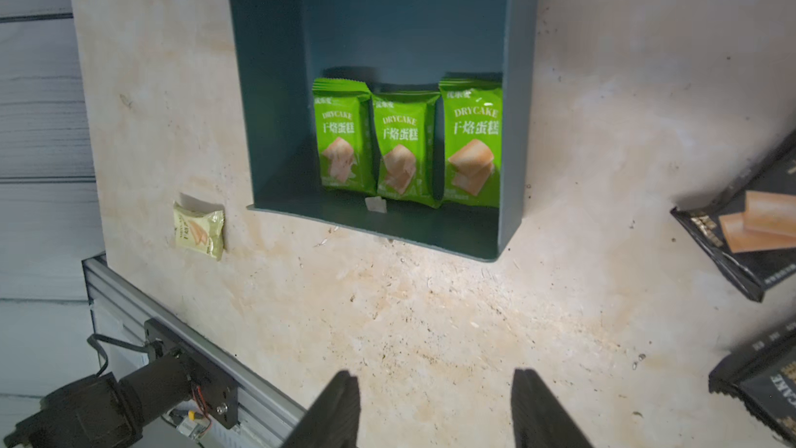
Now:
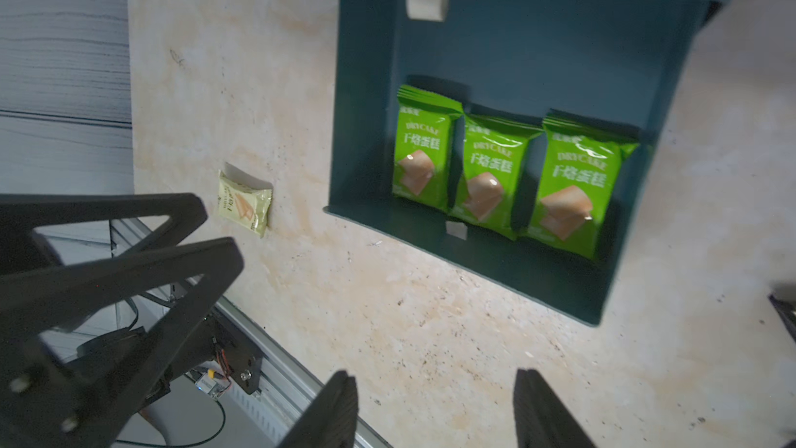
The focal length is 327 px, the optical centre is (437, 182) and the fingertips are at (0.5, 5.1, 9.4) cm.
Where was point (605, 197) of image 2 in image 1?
[499, 143]
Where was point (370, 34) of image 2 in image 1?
[272, 32]
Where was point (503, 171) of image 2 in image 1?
[412, 140]
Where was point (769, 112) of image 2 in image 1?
[633, 31]
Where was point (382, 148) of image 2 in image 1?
[309, 145]
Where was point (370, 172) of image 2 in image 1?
[301, 171]
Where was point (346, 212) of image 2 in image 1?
[272, 206]
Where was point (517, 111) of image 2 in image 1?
[420, 82]
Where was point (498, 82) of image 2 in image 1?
[399, 58]
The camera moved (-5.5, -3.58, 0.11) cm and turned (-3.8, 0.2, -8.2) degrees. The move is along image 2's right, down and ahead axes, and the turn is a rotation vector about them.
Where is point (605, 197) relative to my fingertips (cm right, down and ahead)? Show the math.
Same point in image 1: (499, 143)
Lens distortion: small
With the camera's turn undone = (499, 143) rotated by (3.8, -0.2, 8.2) degrees = (505, 130)
Disparity in x = 505 - 605 = -100 px
Pixels from centre = 505 - 437 = 68 px
Depth = (focal length * move right - pixels from centre * move ahead) / disparity = (327 * (-5.5) - 68 * 0.11) / (-100) = (-1798.5 - 7.48) / (-100) = -1805.98 / (-100) = 18.1 cm
Right of the camera = (x - centre x) * depth / focal length = (605 - 437) * 18.1 / 327 = 9.3 cm
Down from the camera = (y - centre y) * depth / focal length = (197 - 182) * 18.1 / 327 = 0.8 cm
From the fingertips = (right, down, depth) - fingertips = (9.3, 0.8, 18.1) - (0.5, 5.1, 9.4) = (8.8, -4.3, 8.7) cm
Is that point where the fingertips would close? no
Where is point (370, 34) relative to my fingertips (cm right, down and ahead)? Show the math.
Same point in image 1: (272, 32)
Lens distortion: small
With the camera's turn undone = (272, 32) rotated by (3.8, -0.2, 8.2) degrees = (290, -19)
Disparity in x = 290 - 370 = -80 px
Pixels from centre = 290 - 437 = -147 px
Depth = (focal length * move right - pixels from centre * move ahead) / disparity = (327 * (-5.5) - (-147) * 0.11) / (-80) = (-1798.5 - (-16.17)) / (-80) = -1782.33 / (-80) = 22.3 cm
Right of the camera: about -4.6 cm
Down from the camera: about -9.4 cm
From the fingertips = (right, down, depth) - fingertips = (-4.6, -9.4, 22.3) - (0.5, 5.1, 9.4) = (-5.1, -14.5, 12.9) cm
Is that point where the fingertips would close? no
